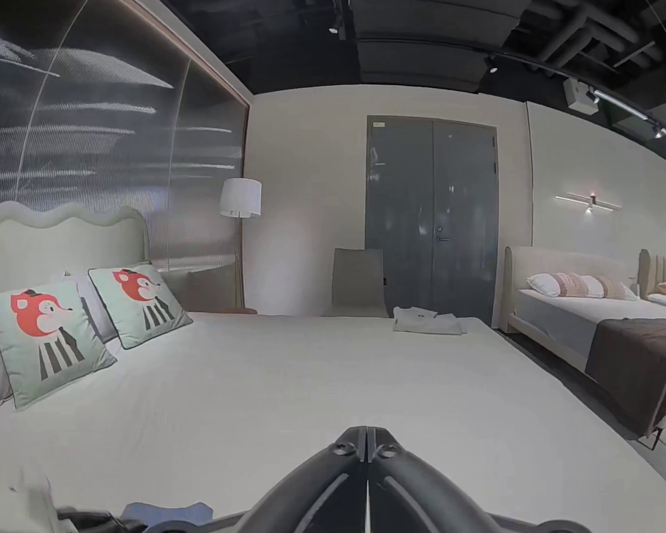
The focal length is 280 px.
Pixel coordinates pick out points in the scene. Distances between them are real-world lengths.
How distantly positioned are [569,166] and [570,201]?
44.4cm

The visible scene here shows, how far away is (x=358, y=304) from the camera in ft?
6.502

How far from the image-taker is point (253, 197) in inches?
91.39

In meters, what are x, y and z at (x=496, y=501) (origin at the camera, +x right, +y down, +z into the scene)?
(0.219, 0.321, 0.240)

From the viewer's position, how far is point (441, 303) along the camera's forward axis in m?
2.812

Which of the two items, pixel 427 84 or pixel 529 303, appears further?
pixel 427 84

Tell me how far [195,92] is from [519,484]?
2983 mm

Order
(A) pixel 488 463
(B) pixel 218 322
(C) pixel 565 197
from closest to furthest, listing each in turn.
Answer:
(A) pixel 488 463 < (B) pixel 218 322 < (C) pixel 565 197

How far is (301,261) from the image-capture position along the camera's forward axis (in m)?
2.950

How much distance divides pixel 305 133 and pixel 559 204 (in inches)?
118.21

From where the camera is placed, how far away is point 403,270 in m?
2.846

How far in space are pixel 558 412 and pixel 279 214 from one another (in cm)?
290.8

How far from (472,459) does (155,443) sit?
1.912 ft

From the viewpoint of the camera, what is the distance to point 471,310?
2.764 meters

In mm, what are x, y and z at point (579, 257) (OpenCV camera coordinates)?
(2729, -214, 2297)

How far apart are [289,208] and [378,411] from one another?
2.663 m

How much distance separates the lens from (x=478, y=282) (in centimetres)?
273.4

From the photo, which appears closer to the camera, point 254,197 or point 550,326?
point 550,326

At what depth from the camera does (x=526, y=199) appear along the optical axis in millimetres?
2579

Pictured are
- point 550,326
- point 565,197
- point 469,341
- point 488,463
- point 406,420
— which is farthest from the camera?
point 565,197

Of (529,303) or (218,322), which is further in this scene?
(529,303)

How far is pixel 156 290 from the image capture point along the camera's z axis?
3.836 ft

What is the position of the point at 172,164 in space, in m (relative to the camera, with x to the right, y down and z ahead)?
(-1.259, -0.820, 1.889)
